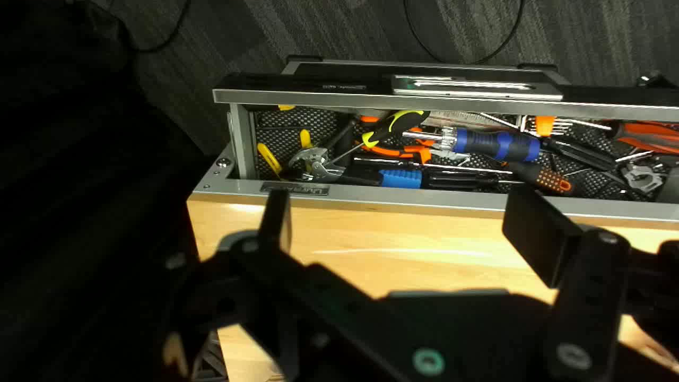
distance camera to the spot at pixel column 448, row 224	494mm.
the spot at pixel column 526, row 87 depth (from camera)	492mm.
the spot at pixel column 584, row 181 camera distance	555mm.
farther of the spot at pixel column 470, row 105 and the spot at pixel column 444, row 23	The spot at pixel column 444, row 23.
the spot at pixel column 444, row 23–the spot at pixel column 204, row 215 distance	984mm.
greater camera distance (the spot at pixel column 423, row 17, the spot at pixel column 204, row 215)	The spot at pixel column 423, row 17.
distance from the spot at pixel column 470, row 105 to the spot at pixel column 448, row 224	150mm.
